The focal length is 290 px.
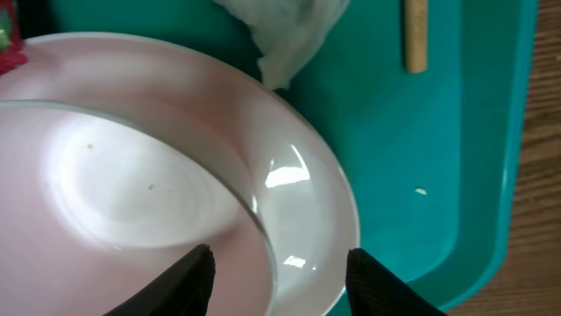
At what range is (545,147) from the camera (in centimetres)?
13.0

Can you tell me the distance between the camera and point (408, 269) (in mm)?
163

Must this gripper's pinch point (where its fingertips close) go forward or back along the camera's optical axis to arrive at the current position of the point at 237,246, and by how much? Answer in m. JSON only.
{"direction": "forward", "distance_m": 0.031}

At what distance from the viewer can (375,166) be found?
0.431ft

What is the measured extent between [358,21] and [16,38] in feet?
0.354

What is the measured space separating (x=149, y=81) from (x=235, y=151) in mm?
38

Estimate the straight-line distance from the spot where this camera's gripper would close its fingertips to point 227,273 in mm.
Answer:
44

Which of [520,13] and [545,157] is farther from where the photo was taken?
[545,157]

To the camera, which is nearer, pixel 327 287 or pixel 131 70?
pixel 131 70

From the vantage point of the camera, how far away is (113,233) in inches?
5.17

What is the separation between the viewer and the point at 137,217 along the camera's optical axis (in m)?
0.128

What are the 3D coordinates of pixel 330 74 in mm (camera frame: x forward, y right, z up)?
(112, 19, 33)

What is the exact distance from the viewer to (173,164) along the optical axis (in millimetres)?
116

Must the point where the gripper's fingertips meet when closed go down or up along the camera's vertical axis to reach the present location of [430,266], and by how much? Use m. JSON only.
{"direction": "down", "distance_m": 0.028}

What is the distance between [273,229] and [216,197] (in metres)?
0.030

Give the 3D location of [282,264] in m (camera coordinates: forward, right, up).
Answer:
(0.144, 0.001, -0.053)

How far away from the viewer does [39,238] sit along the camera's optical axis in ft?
0.384

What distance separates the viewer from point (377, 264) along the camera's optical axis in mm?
78

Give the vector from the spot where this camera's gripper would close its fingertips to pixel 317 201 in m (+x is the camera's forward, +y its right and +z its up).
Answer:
(0.025, 0.016, 0.016)

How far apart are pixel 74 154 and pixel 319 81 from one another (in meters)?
0.102

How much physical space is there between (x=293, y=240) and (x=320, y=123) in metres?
0.057

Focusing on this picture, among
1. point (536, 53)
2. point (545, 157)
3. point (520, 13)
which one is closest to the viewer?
point (520, 13)

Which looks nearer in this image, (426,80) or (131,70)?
(131,70)

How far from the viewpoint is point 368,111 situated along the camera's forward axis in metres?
0.119

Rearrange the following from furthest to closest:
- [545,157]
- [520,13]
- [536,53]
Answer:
[545,157] > [536,53] > [520,13]

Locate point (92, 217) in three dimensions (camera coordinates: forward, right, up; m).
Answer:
(0.127, -0.085, -0.026)

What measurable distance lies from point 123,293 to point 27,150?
7.4 cm
